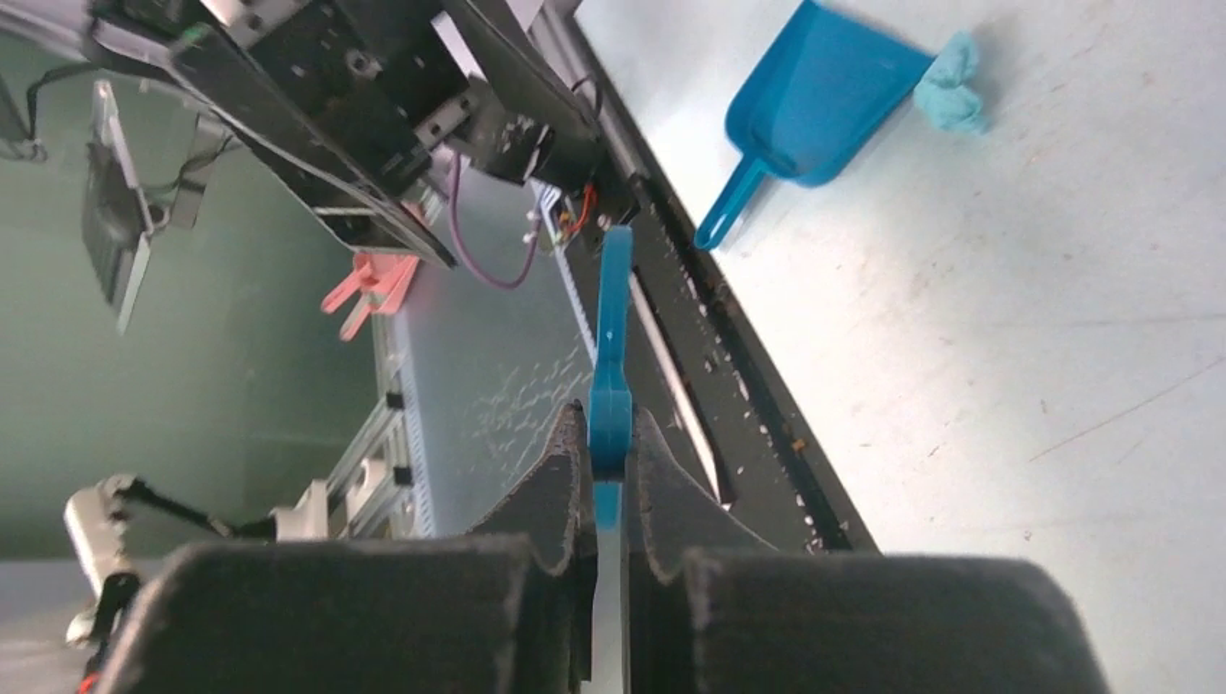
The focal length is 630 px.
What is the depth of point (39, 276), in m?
1.215
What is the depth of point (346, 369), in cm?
162.0
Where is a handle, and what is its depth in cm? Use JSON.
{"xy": [746, 180], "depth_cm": 46.0}
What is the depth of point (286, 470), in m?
1.694
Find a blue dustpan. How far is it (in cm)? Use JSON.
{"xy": [836, 73], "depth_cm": 43.3}
